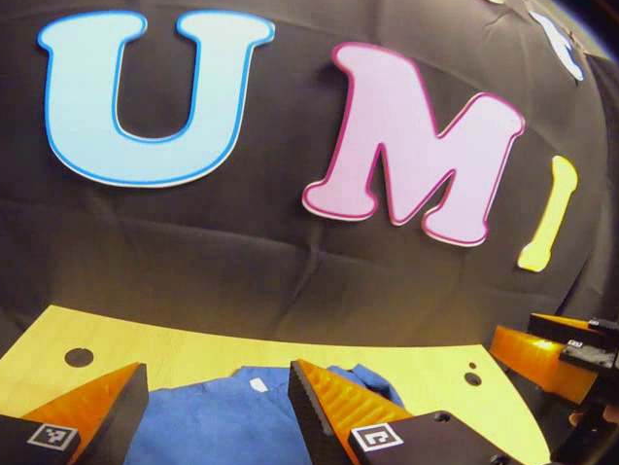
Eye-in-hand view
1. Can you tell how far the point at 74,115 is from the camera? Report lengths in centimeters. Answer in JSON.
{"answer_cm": 31.4}
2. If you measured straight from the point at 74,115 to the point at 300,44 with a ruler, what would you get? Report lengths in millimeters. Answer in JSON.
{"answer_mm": 335}
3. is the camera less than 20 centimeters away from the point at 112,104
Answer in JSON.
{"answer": false}
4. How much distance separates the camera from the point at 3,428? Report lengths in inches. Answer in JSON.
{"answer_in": 1.5}
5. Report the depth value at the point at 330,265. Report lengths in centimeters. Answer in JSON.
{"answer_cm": 53.6}
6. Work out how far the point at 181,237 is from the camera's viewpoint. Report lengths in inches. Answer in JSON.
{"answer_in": 17.6}
